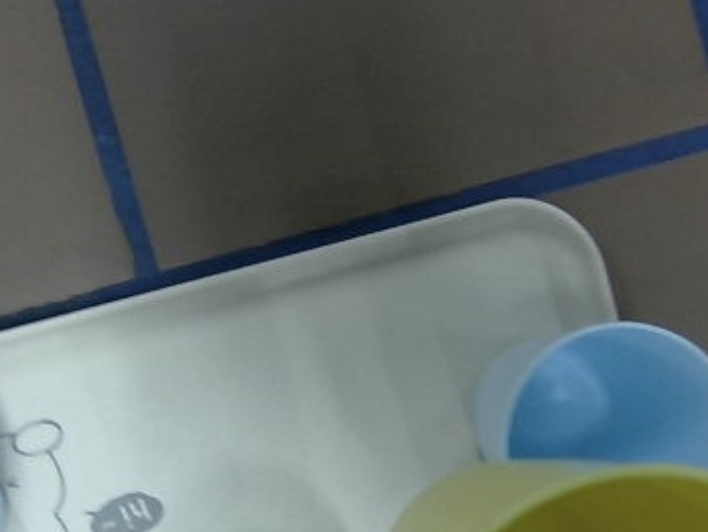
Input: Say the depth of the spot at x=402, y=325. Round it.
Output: Roughly 34 cm from the viewpoint.
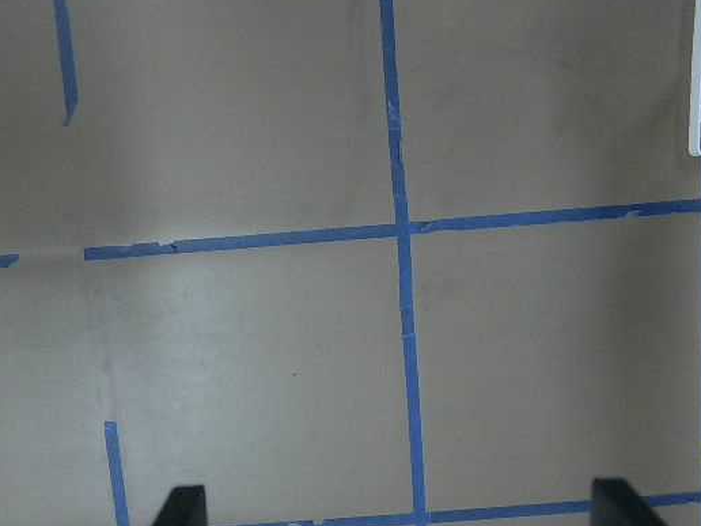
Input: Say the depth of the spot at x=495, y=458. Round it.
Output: Roughly 51 cm from the viewpoint.
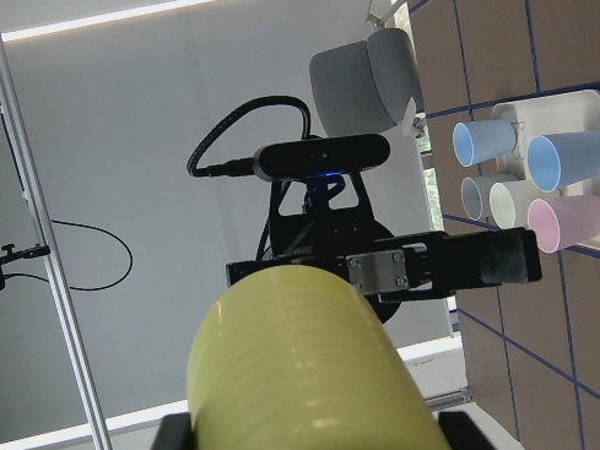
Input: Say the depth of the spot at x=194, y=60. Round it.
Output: Roughly 244 cm from the viewpoint.
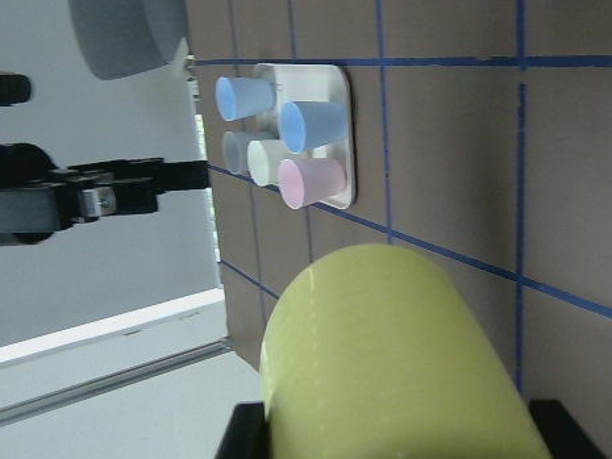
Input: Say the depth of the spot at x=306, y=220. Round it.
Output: Roughly 111 cm from the viewpoint.
